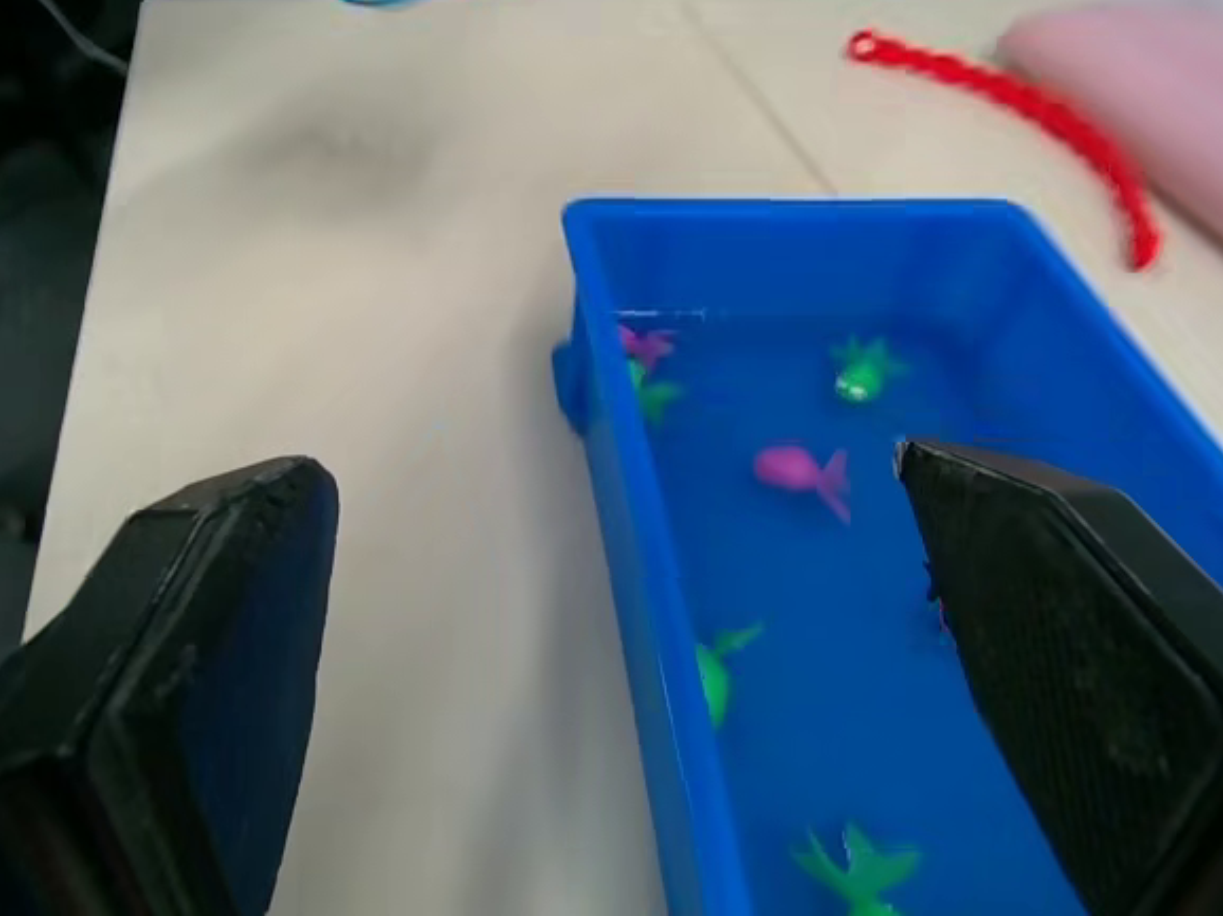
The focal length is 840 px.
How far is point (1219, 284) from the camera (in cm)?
46.7
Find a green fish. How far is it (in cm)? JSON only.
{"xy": [866, 364], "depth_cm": 35.7}
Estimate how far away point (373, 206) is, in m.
0.445
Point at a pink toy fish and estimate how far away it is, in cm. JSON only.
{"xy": [781, 466], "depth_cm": 31.7}
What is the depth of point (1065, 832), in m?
0.068
